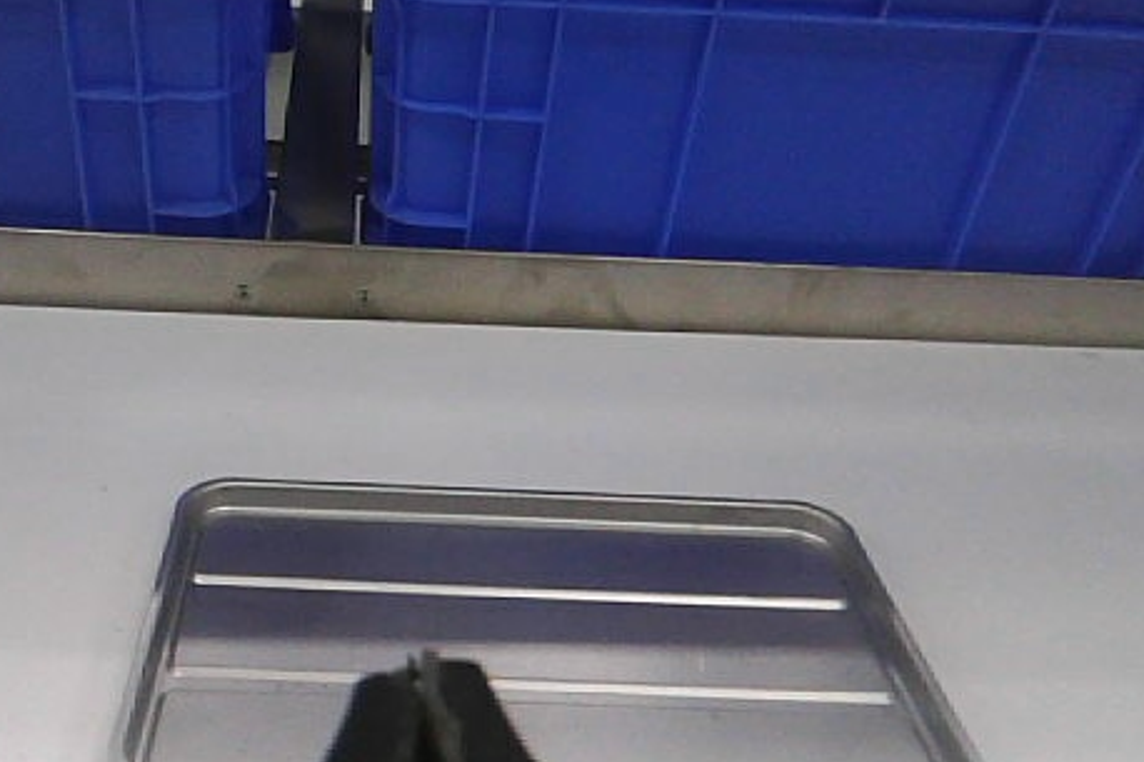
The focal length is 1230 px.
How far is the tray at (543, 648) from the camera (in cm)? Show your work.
True size ≈ 23.7 cm
Edges: (139, 641), (930, 671)
Size in the image = √((930 - 139)² + (671 - 641)²) = 792 px
Depth = focal length · true size / size in the image = 1230 · 23.7 / 792 = 36.8 cm
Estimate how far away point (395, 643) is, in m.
0.377
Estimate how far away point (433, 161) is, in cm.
54.9
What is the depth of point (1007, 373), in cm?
56.4
